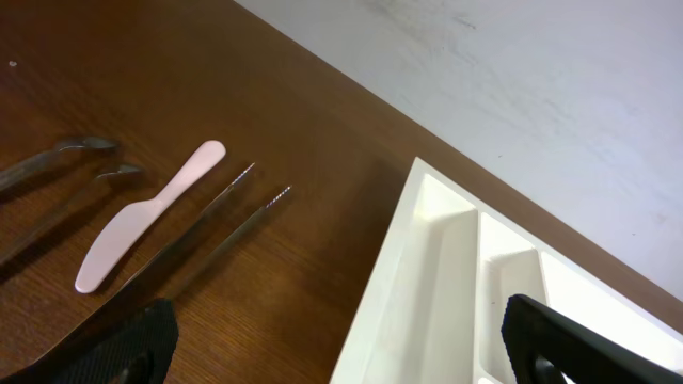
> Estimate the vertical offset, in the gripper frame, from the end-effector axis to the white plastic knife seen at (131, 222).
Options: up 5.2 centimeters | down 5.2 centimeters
down 5.2 centimeters
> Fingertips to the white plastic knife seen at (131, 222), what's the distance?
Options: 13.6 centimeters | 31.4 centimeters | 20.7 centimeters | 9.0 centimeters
20.7 centimeters
